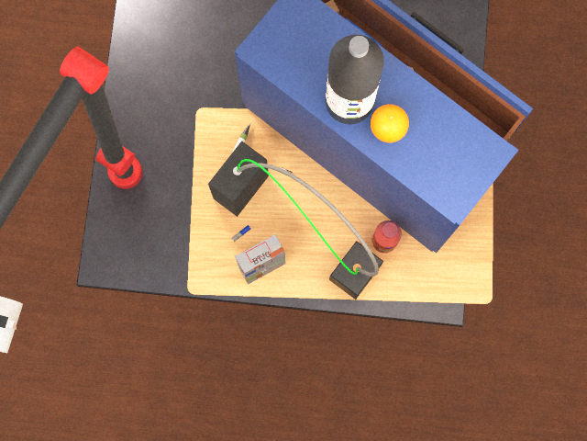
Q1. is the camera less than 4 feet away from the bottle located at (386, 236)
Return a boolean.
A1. false

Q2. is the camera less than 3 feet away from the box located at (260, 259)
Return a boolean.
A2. false

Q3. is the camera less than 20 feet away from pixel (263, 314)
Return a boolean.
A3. true

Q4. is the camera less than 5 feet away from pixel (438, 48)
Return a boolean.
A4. false

